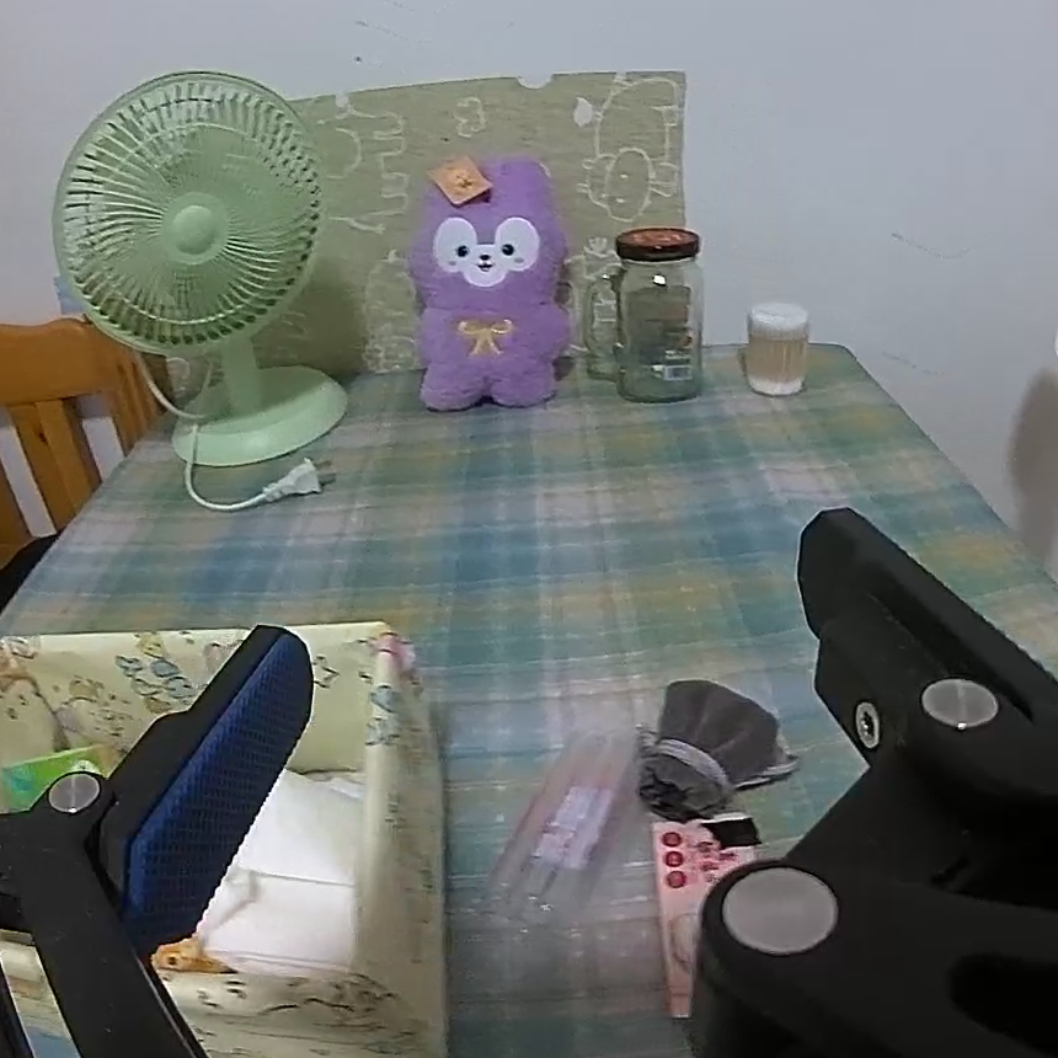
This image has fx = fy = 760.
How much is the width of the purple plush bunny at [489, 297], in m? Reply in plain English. In reality, the purple plush bunny at [489, 297] is 0.132 metres wide.
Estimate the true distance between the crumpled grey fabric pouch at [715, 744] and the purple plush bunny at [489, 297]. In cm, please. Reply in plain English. In the real scene, the crumpled grey fabric pouch at [715, 744] and the purple plush bunny at [489, 297] are separated by 44.1 centimetres, point to point.
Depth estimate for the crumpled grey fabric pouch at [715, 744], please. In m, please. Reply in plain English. From the viewpoint of this photo, the crumpled grey fabric pouch at [715, 744] is 0.289 metres away.
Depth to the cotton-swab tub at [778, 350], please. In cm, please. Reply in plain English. From the viewpoint of this photo, the cotton-swab tub at [778, 350] is 65.6 centimetres away.
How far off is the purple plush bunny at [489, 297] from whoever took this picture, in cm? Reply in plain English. Along the camera's viewing axis, the purple plush bunny at [489, 297] is 63.0 centimetres out.
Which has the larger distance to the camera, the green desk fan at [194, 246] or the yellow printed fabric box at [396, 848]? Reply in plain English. Of the green desk fan at [194, 246] and the yellow printed fabric box at [396, 848], the one with the larger depth is the green desk fan.
